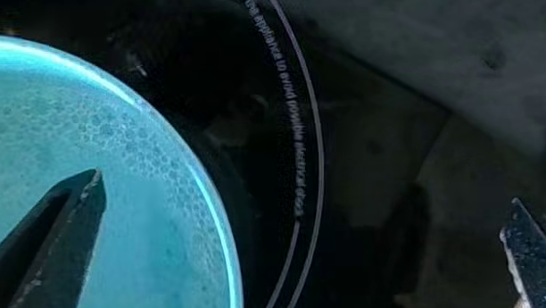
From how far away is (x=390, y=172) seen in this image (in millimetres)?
177

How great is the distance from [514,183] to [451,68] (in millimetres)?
39

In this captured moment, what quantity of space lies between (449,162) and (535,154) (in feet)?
0.081

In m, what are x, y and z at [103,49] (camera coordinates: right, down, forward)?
(-0.049, -0.030, 0.171)

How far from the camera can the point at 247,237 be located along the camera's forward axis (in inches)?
6.84

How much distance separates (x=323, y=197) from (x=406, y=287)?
3.7cm

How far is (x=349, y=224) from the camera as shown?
17.4 cm

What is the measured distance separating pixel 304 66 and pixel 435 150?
47 millimetres

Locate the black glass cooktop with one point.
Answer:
[392, 73]

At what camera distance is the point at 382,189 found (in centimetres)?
17.6

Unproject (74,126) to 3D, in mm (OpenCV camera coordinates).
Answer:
(-57, -8, 165)

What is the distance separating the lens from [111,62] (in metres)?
0.171

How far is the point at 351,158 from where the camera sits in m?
0.177

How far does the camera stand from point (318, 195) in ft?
0.573

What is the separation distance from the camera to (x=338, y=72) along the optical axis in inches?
6.76
